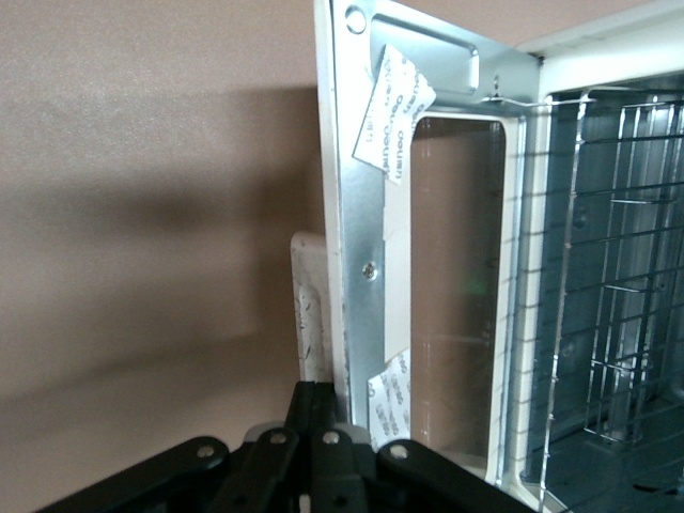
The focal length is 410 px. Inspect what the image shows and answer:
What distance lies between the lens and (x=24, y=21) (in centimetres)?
16.7

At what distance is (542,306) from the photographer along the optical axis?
0.262 meters

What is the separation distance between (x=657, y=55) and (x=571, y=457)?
10.93 inches

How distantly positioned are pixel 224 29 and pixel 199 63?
2.1cm

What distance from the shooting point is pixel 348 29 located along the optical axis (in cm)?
11.9

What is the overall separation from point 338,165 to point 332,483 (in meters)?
0.084

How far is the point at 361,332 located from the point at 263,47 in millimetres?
154

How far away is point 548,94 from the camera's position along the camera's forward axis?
21.6 centimetres

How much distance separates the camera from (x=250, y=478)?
0.282ft

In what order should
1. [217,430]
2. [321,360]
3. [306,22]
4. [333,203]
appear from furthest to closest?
[217,430], [306,22], [321,360], [333,203]

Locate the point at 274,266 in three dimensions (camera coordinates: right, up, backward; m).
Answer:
(-0.041, -0.005, -0.232)

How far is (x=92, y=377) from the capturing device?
206mm

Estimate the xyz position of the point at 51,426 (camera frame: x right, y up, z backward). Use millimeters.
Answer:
(-147, -85, -203)

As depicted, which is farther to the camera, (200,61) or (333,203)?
(200,61)

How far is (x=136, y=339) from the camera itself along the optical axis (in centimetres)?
21.0

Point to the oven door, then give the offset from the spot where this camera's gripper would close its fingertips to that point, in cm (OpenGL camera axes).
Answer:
[428,278], offset (6.4, 3.9, -12.2)

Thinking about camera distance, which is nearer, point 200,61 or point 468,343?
point 200,61

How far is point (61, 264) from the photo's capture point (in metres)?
0.190
